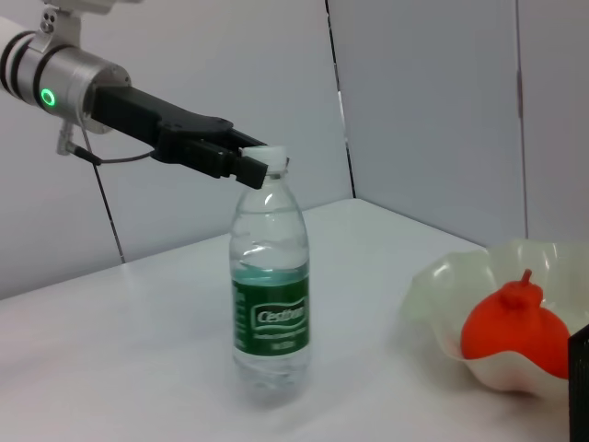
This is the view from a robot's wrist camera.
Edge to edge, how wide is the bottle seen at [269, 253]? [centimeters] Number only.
5.7

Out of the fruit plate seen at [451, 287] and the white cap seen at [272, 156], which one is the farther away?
fruit plate

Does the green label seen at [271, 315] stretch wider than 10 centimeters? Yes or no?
no

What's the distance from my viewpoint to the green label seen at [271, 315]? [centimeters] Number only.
41.1

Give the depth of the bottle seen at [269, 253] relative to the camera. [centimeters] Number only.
40.5

